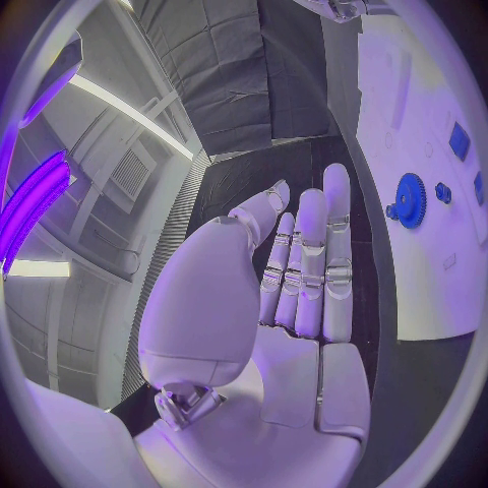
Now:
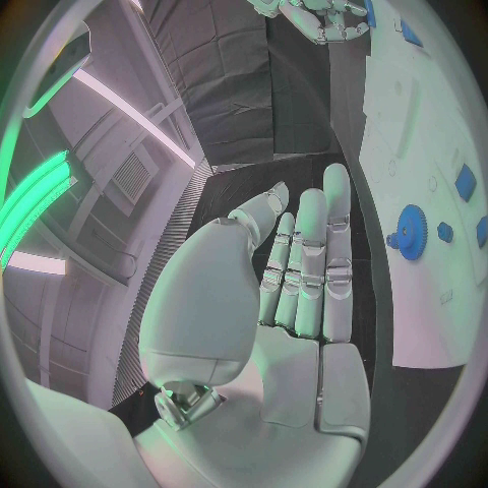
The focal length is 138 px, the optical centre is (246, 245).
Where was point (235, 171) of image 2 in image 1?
[233, 159]
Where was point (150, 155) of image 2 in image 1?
[148, 150]
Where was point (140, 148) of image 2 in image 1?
[137, 145]
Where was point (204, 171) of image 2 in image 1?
[202, 161]
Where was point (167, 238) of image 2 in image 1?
[168, 231]
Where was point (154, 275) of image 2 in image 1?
[157, 268]
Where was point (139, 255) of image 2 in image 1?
[142, 251]
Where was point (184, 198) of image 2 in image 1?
[183, 191]
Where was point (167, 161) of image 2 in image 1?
[164, 155]
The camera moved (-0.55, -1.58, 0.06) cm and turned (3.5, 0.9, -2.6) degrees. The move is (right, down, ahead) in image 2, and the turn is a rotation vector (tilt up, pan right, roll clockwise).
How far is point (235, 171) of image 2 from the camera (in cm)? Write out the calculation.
Same point in image 1: (233, 159)
Lens distortion: too large to triangulate
Depth: about 129.0 cm
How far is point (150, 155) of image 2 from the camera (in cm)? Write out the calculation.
Same point in image 1: (148, 150)
Lens distortion: too large to triangulate
Depth: about 158.7 cm
